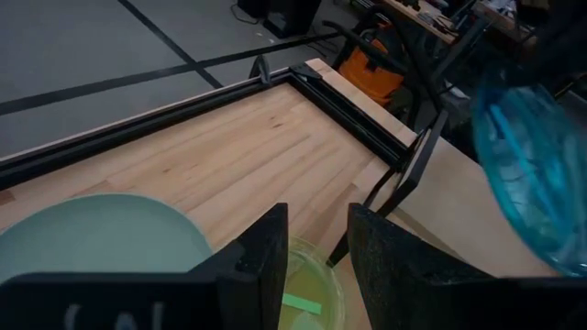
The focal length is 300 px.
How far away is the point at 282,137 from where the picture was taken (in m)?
0.526

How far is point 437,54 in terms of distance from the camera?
8.390 ft

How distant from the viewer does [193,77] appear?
1.886 m

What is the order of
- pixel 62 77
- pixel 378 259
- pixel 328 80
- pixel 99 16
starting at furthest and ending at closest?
pixel 99 16 → pixel 62 77 → pixel 328 80 → pixel 378 259

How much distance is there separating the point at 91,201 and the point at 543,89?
432 millimetres

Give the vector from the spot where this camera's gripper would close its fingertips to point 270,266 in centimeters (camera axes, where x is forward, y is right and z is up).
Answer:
(-4.2, -1.6, -0.3)

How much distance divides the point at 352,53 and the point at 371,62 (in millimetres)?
200

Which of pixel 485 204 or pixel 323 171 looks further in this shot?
pixel 323 171

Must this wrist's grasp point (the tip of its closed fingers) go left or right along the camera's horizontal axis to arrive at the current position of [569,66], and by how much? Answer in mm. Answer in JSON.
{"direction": "right", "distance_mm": 208}

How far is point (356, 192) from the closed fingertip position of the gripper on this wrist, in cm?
41.0

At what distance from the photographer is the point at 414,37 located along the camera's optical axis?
2523mm

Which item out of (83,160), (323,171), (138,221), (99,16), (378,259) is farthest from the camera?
(99,16)

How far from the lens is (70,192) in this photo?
325mm

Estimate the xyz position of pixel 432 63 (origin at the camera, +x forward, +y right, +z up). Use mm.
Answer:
(2412, 1117, 853)

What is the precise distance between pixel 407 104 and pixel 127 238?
2.496 m

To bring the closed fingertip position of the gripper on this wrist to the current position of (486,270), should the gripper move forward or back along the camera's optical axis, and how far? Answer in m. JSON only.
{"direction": "forward", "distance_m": 0.176}

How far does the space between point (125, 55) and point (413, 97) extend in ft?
6.688

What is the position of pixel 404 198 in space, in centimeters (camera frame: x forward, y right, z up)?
(28.4, 10.4, -2.9)

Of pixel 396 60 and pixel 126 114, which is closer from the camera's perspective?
pixel 126 114

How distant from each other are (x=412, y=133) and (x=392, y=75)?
5.302ft

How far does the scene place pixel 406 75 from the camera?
222.0 centimetres

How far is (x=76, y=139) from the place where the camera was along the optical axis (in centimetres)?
34.7

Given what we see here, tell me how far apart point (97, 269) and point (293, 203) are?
250mm

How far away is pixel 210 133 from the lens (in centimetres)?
46.5

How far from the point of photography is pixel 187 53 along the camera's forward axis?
201.6 cm

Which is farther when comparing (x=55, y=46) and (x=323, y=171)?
(x=55, y=46)

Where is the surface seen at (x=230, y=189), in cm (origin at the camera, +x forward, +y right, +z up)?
(41.2, -9.0, -3.0)
